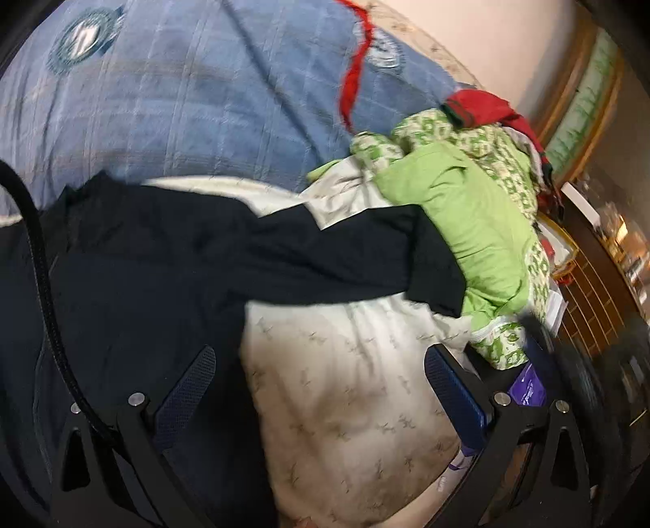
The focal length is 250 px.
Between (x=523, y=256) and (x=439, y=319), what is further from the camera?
(x=523, y=256)

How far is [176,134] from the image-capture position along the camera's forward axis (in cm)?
31.5

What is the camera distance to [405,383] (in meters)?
0.274

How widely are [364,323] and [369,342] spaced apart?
0.088 ft

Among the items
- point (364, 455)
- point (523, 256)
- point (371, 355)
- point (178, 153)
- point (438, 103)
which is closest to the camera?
point (364, 455)

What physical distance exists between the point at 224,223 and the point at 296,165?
21.0cm

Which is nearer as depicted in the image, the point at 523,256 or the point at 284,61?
the point at 284,61

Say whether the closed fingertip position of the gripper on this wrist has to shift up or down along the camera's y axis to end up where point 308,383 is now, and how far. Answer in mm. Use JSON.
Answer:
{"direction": "down", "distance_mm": 77}

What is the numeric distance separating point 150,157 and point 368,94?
43.8 centimetres

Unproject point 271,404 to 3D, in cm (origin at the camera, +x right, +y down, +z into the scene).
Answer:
(-4.6, 12.5, 21.1)

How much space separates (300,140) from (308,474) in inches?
19.38

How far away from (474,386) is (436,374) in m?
0.025

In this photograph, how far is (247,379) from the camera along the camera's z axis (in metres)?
0.217

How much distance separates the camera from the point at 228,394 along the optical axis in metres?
0.188

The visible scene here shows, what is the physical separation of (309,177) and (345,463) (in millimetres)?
462

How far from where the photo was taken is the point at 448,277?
0.320m

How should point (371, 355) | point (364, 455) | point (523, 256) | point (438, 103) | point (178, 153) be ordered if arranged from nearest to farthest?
point (364, 455) < point (371, 355) < point (178, 153) < point (523, 256) < point (438, 103)

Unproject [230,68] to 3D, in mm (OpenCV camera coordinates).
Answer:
(-149, -338, 294)

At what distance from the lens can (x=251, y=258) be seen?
28.3 centimetres

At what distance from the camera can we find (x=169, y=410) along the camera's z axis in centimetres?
6.4

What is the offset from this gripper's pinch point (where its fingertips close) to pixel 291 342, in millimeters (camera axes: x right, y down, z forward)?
(-30, 41, 130)

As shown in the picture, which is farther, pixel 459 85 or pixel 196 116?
pixel 459 85

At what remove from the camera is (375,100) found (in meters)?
0.442

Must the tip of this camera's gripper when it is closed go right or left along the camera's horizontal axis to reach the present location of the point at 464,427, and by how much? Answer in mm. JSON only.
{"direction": "right", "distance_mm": 51}

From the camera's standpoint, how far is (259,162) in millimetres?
404

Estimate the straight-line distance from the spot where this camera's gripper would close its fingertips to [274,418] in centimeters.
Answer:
13.2

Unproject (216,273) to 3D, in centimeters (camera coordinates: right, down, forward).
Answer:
(-10.7, 0.1, 24.5)
